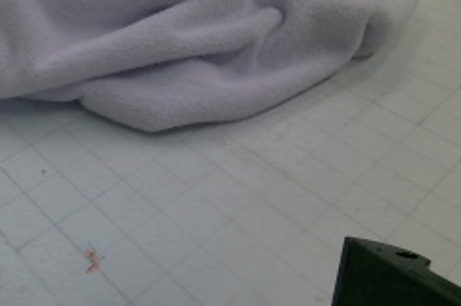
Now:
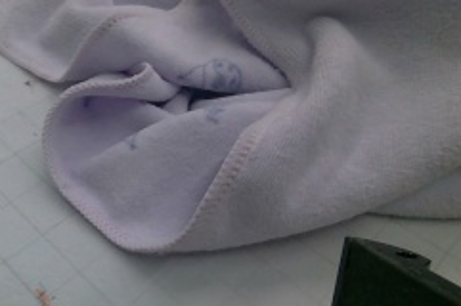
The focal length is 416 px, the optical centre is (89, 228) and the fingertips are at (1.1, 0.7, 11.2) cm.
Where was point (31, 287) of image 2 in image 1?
[81, 248]
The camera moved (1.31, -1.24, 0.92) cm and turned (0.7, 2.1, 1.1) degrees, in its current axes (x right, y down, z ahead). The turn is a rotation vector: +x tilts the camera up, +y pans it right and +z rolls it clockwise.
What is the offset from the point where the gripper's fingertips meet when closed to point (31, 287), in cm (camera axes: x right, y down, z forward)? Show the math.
Same point in image 1: (81, 248)
Lens distortion: small
With the camera's turn undone = (81, 248) rotated by (-0.7, -2.1, -1.1) degrees = (66, 253)
Disparity in x = 66 − 31 = 35 px
Pixels from centre = 66 − 89 = -23 px
Depth = (focal length × move right − pixels from centre × move ahead) / disparity = (416 × 1.31 − (-23) × 0.92) / 35 = (544.96 − (-21.16)) / 35 = 566.12 / 35 = 16.2 cm
Right of the camera = (x − centre x) × depth / focal length = (31 − 89) × 16.2 / 416 = -2.3 cm
Down from the camera = (y − centre y) × depth / focal length = (287 − 228) × 16.2 / 416 = 2.3 cm
From the fingertips = (right, down, depth) − fingertips = (-2.3, 2.3, 16.2) − (1.1, 0.7, 11.2) = (-3.4, 1.6, 5.0) cm
Between the fingers? no
